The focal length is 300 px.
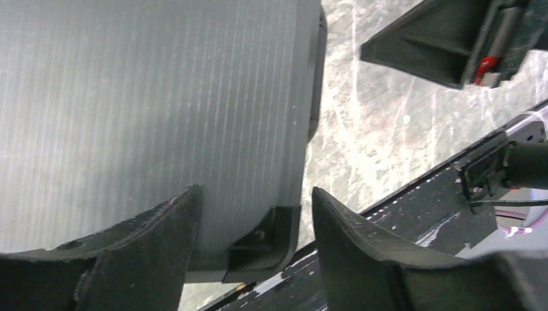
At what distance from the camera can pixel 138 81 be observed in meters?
0.138

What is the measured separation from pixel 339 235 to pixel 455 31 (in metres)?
0.180

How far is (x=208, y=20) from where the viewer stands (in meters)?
0.154

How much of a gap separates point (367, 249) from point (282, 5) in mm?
151

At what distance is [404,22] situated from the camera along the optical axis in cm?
20.9

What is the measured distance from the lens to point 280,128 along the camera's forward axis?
0.171m

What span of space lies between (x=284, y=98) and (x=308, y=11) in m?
0.058

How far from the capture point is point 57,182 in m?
0.125

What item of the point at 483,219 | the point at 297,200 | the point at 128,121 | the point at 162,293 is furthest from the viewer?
the point at 483,219

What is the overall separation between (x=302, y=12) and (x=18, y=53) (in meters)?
0.144

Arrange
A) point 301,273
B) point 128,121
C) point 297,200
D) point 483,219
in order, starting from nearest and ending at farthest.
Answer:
point 128,121
point 297,200
point 301,273
point 483,219

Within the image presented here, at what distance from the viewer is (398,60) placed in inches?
8.83

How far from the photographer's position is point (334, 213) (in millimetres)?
103

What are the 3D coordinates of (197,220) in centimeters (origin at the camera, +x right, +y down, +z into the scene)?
(-3.6, 3.1, 13.9)

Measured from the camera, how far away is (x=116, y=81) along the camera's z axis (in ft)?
0.440

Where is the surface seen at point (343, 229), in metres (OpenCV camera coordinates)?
(0.021, 0.022, 0.089)

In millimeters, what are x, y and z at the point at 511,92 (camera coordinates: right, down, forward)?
(356, -95, 448)

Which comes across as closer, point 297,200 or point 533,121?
point 297,200

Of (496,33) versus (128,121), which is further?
(496,33)

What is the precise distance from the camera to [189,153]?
0.150 meters

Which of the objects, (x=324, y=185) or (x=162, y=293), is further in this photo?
(x=324, y=185)

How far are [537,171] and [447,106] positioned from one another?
14.2cm

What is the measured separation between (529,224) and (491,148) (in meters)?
0.161
